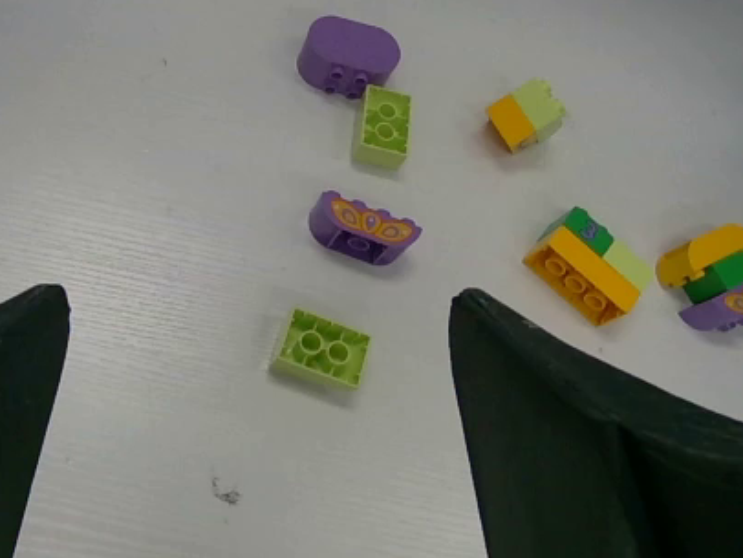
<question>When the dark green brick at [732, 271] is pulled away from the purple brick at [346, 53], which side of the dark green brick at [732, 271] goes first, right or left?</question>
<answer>Right.</answer>
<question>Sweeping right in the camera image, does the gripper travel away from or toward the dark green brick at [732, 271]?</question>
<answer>Toward.</answer>
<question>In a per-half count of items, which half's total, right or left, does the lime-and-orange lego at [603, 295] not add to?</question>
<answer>Left.</answer>
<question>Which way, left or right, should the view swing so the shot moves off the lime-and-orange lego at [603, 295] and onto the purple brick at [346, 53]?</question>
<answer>Left.</answer>
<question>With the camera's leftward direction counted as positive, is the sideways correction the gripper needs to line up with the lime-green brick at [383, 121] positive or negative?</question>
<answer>Negative.</answer>
